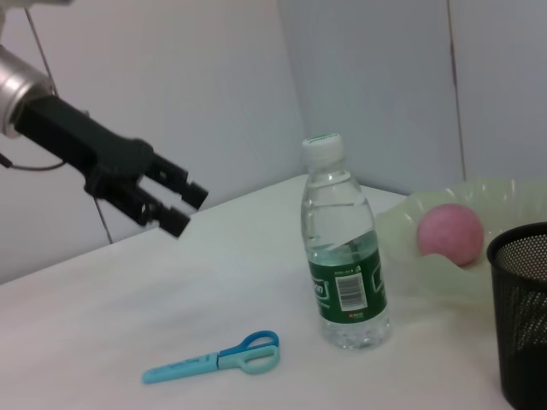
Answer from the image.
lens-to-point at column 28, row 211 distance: 774mm
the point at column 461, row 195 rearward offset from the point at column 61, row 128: 152mm
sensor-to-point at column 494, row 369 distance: 380mm
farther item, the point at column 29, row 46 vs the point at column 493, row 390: The point at column 29, row 46
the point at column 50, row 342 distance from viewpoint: 565mm
